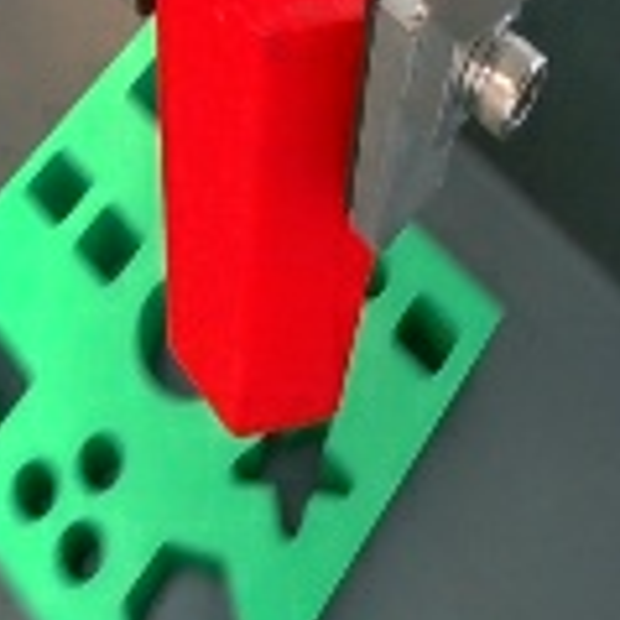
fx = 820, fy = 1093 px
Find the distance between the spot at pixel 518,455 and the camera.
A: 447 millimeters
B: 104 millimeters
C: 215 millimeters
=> A
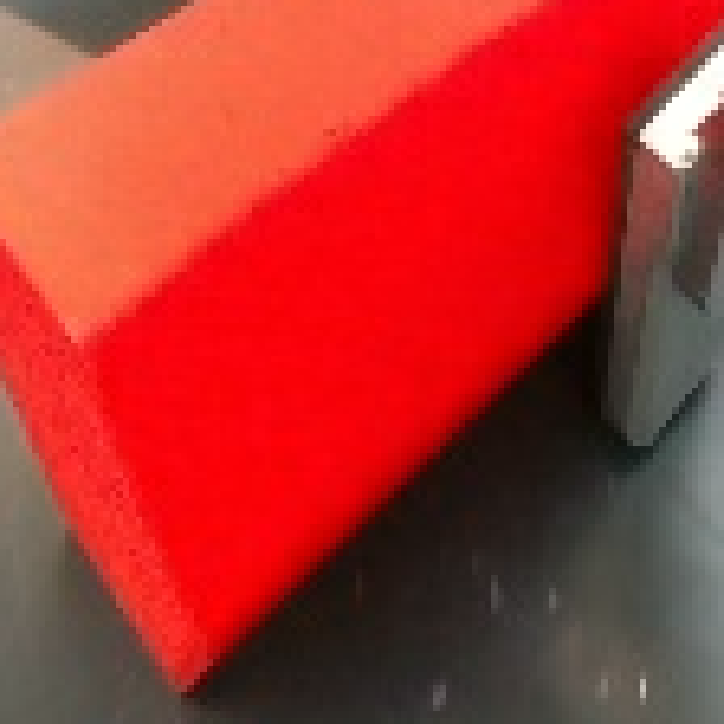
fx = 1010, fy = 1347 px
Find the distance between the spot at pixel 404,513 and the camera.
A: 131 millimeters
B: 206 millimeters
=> A
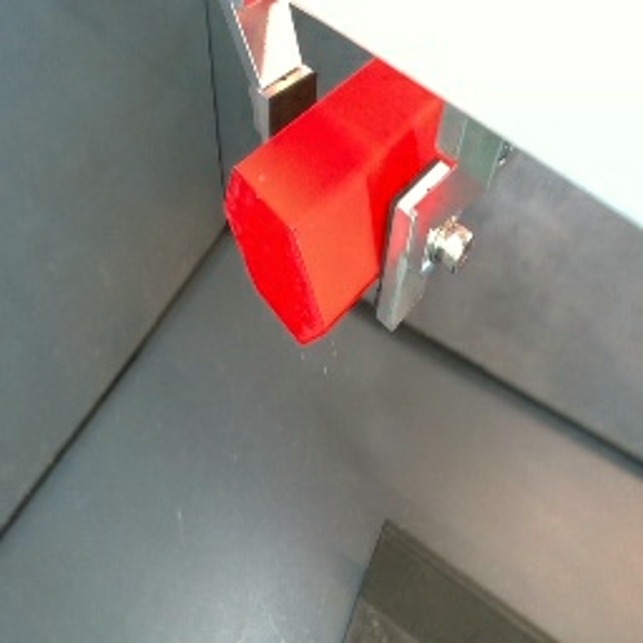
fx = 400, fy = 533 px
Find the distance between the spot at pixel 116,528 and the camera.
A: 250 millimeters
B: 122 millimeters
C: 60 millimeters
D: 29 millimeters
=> A
